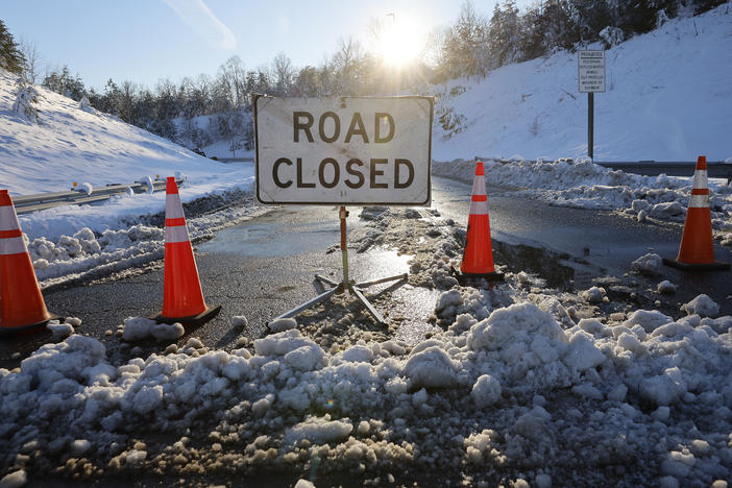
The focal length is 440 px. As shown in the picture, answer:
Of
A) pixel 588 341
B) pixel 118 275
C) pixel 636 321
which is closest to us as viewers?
pixel 588 341

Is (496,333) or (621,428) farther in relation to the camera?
(496,333)

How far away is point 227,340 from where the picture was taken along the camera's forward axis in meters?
3.02

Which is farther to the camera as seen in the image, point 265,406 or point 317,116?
point 317,116

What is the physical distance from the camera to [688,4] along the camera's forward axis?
95.3 feet

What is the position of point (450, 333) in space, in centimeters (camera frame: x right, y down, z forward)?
(56, 58, 286)

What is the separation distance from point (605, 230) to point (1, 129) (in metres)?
27.3

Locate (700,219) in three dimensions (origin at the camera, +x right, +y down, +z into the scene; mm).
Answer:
(3459, -254, 4508)

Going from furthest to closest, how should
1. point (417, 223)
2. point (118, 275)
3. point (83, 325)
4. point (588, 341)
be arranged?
point (417, 223) > point (118, 275) > point (83, 325) > point (588, 341)

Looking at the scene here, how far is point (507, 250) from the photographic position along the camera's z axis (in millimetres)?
5387

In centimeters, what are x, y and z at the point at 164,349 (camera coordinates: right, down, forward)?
(-134, 70, 289)

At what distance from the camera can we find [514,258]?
16.6 feet

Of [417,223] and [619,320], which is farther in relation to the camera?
[417,223]

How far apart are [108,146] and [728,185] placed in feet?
99.0

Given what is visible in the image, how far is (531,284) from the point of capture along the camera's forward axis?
13.4 ft

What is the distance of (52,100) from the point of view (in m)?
33.7

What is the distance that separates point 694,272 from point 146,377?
487 cm

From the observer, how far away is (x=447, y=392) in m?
2.15

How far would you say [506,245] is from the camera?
18.6 feet

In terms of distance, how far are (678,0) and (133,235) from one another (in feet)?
124

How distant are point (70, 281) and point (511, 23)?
53.6m

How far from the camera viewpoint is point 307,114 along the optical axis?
11.8 ft

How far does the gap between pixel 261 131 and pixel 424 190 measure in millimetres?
1462
